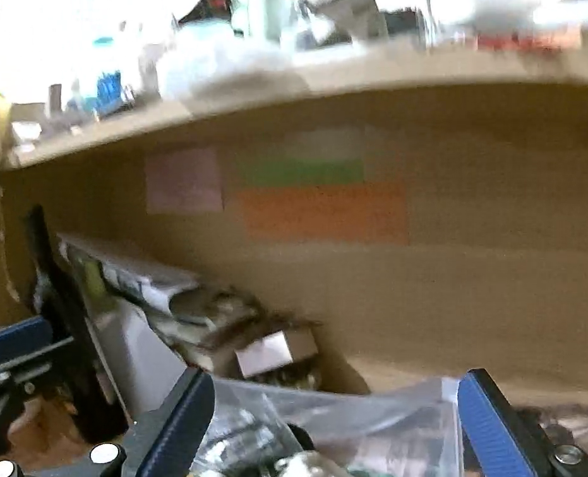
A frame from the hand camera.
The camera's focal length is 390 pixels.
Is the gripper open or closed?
The gripper is open.
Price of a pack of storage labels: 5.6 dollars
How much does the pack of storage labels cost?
The pack of storage labels costs 5.6 dollars.
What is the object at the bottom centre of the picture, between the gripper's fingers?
It is a clear plastic bin with various items inside.
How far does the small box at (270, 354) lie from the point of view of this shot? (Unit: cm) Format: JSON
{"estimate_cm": 42.6}
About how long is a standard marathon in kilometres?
About 42 kilometres
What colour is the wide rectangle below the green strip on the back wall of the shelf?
Orange
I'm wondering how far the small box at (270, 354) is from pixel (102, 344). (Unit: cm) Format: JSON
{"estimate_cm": 19.8}
